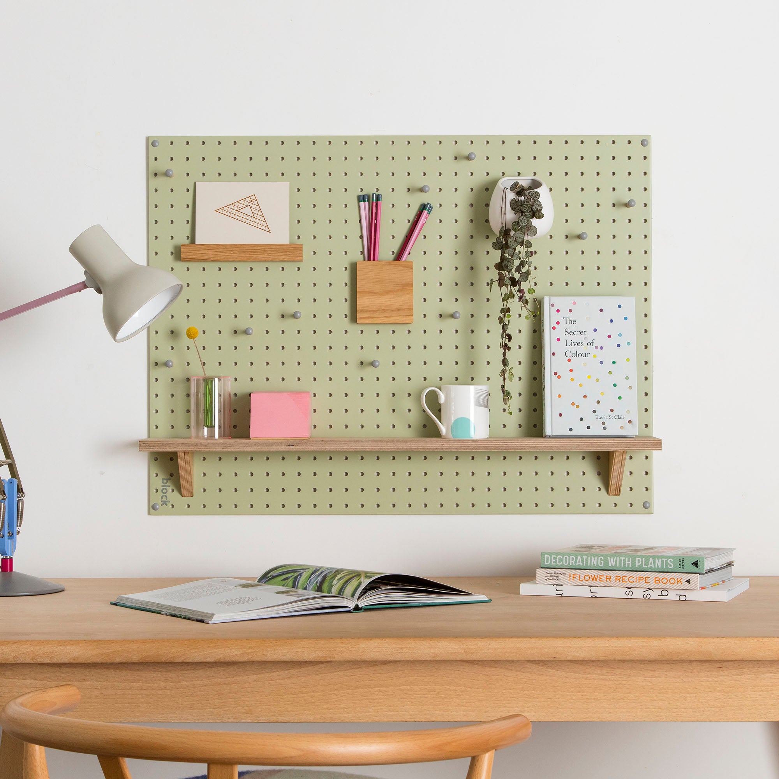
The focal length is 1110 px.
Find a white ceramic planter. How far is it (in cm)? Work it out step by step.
Pixel: (508, 195)
Opposite edges: (489, 201), (554, 206)
Size in the image = sqrt((554 - 489)^2 + (206 - 201)^2) = 65 px
True size ≈ 9.8 cm
Distance from the camera = focal length * true size / size in the image = 1110 * 9.8 / 65 = 167.4 cm
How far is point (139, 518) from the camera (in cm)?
173.3
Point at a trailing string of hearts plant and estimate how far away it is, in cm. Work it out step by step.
Pixel: (515, 270)
Opposite edges: (506, 409), (522, 184)
Size in the image = sqrt((522 - 506)^2 + (409 - 184)^2) = 226 px
True size ≈ 33.7 cm
Distance from the camera = focal length * true size / size in the image = 1110 * 33.7 / 226 = 165.5 cm
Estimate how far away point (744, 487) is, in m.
1.736
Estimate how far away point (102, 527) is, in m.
1.733
